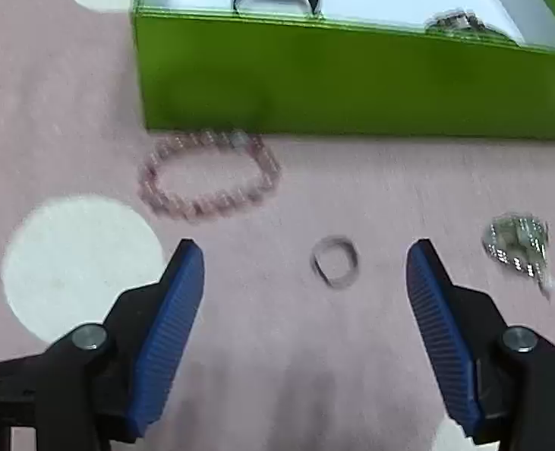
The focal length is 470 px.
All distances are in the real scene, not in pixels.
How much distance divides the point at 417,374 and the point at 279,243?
0.083m

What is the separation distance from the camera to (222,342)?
18.1cm

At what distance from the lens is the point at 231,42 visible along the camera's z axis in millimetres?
175

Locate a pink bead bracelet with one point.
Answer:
(209, 172)

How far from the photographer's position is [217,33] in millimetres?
171

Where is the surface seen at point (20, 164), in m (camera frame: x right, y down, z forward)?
(-0.126, -0.024, 0.203)

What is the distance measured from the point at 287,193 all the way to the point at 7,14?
22.3 cm

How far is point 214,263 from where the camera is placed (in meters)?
0.197

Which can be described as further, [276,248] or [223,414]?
[276,248]

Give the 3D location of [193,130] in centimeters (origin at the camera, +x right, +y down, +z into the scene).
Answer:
(-4.1, -4.6, 22.3)

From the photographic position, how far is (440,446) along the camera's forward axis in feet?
0.554

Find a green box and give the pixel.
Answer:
(379, 85)

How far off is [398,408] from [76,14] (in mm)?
285

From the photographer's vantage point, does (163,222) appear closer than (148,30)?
No

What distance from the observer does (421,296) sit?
0.109m

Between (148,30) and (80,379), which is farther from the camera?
(148,30)

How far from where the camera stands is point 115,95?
232mm

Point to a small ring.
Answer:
[335, 261]

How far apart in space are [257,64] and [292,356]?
12.1cm

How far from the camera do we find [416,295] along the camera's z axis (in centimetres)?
11.4
